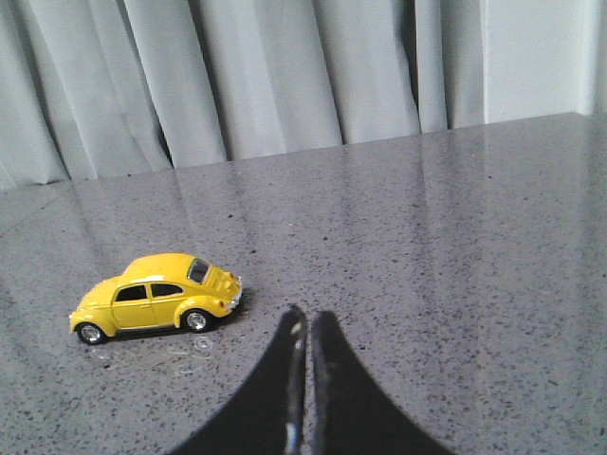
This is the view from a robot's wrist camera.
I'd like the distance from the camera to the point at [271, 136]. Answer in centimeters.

Close to 65.8 centimeters.

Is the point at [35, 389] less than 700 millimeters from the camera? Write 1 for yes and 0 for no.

1

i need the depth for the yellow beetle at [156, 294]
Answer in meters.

Maybe 0.288 meters.

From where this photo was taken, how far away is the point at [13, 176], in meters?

Approximately 0.705 meters.

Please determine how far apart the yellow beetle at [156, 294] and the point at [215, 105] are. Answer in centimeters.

About 42.1 centimeters.

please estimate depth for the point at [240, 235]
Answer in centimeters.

42.0 centimeters from the camera.

